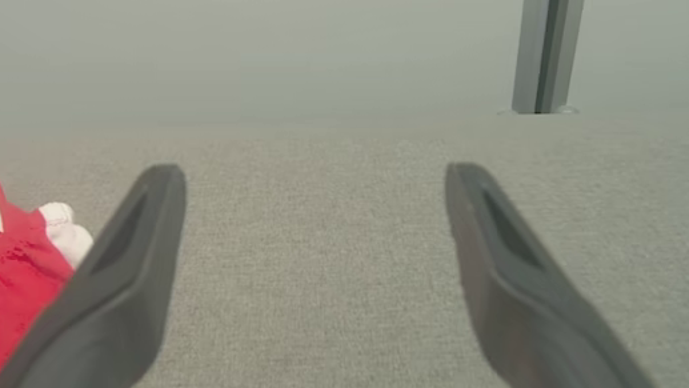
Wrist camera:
What distance is pixel x=655, y=170 from the camera at? Measure in m. No need to be exact. Digits only.
0.40

What distance is pixel x=428, y=115 from the camera at? Measure in m. No need to be exact. Digits only.
0.78

What distance is pixel x=532, y=172 from the camera at? Measure in m. No need to be exact. Digits only.
0.40

What distance is pixel x=668, y=68 from the camera at? Measure in m. No need to be exact. Digits only.
0.78

What distance is pixel x=313, y=336 from the camera at? Measure in m. No need to be exact. Digits only.
0.28

What distance is pixel x=503, y=78 from the camera at? Measure in m. No need to be exact. Digits only.
0.78

